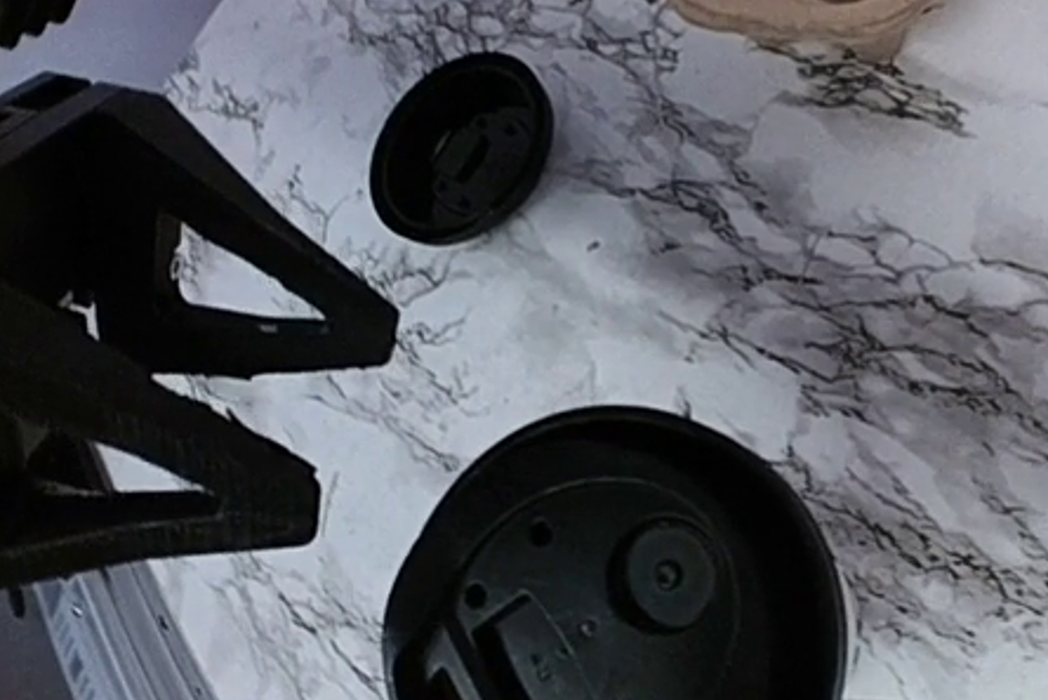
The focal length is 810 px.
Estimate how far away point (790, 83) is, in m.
0.284
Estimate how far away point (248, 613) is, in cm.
35.2
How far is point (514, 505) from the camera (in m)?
0.145
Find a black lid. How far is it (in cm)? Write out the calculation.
Pixel: (460, 149)
Opposite edges: (387, 225), (536, 77)
Size in pixels = √((536 - 387)² + (225 - 77)²) = 210 px
Actual size ≈ 9.0 cm
Depth = focal length × actual size / size in pixels = 810 × 9.0 / 210 = 34.7 cm
